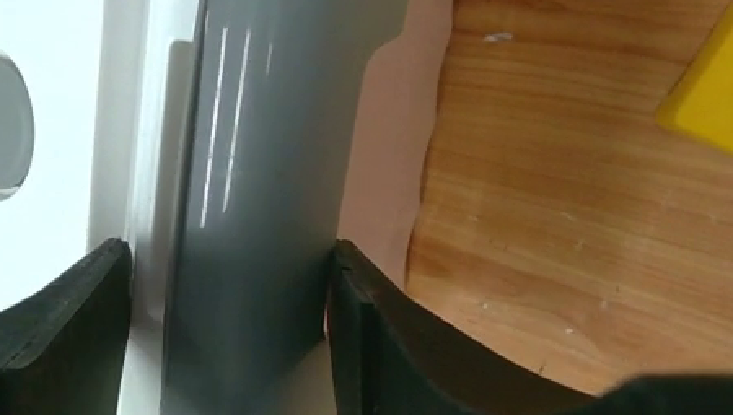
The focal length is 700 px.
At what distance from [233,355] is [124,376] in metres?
0.03

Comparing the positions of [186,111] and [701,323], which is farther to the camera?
[701,323]

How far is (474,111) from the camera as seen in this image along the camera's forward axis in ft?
0.85

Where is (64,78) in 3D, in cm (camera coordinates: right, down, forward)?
(-6.2, -2.6, 13.5)

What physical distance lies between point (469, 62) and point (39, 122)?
6.36 inches

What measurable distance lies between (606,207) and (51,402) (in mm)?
202

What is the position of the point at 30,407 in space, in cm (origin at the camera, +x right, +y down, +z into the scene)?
(-4.0, 2.4, 7.9)

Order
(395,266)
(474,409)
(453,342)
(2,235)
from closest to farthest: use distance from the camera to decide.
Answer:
(474,409) → (453,342) → (2,235) → (395,266)

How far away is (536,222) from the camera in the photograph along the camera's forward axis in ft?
0.85

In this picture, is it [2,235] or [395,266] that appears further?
[395,266]

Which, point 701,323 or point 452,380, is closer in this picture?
point 452,380

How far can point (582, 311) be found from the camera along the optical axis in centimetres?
25.7

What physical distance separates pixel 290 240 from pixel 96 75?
0.05m

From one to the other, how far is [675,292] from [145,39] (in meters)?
0.19

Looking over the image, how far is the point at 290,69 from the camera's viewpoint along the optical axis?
11.5cm

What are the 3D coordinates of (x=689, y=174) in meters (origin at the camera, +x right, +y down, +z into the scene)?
(0.099, -0.011, 0.235)

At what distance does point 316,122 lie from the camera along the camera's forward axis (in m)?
0.12

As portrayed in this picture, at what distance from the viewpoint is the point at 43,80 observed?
13.9 centimetres

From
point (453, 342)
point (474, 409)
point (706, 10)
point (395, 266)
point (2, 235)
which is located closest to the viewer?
point (474, 409)

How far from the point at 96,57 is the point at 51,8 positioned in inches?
0.66

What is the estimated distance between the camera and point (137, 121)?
0.426ft

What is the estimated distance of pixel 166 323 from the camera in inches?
5.15

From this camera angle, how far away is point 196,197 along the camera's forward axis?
122 mm
